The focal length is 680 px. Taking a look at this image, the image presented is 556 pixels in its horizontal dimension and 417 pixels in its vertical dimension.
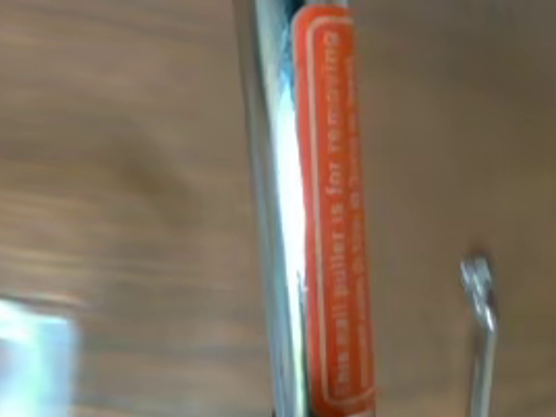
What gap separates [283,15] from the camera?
69 millimetres

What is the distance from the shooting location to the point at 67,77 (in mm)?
323

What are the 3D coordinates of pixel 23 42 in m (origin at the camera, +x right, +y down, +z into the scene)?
(-0.116, -0.075, 0.323)

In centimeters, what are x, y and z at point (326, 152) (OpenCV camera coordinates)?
(0.5, -0.5, 6.8)

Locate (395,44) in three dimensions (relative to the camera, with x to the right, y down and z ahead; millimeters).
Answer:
(58, -79, 331)

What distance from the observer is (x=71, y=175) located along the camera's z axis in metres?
0.318

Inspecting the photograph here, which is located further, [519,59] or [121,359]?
[519,59]

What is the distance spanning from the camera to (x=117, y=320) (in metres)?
0.313

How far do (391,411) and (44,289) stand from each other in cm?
17.1

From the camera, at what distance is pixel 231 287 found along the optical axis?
1.037 feet

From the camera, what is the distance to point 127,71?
12.77 inches

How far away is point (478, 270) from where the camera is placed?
0.320m

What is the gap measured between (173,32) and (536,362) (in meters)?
0.236

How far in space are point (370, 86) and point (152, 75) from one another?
0.103m

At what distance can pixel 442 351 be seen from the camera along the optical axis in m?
0.317

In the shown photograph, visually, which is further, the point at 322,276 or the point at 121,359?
the point at 121,359

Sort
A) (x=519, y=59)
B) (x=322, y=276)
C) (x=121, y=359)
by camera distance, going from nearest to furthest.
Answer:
(x=322, y=276) < (x=121, y=359) < (x=519, y=59)

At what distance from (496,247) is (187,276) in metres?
0.150

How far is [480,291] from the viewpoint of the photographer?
319 millimetres

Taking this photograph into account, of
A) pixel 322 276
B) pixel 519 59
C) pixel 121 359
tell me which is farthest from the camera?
pixel 519 59

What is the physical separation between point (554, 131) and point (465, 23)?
0.228ft
